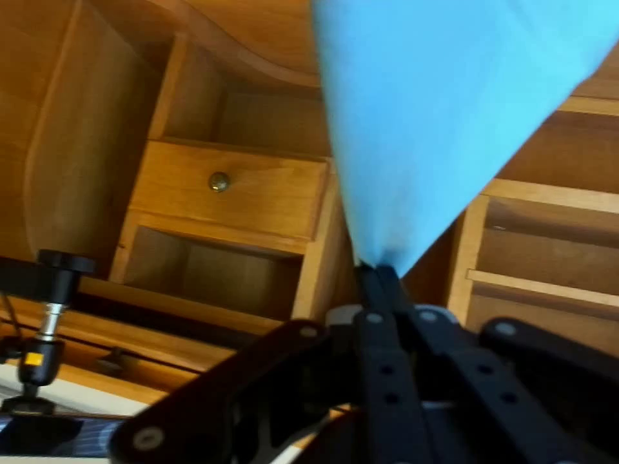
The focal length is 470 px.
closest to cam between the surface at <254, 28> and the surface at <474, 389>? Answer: the surface at <474, 389>
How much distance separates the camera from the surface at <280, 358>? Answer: 11 cm
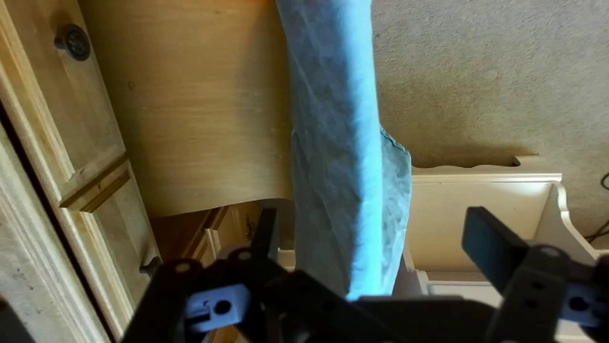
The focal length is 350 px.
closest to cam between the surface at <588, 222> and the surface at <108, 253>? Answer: the surface at <108, 253>
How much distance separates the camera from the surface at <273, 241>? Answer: 13 cm
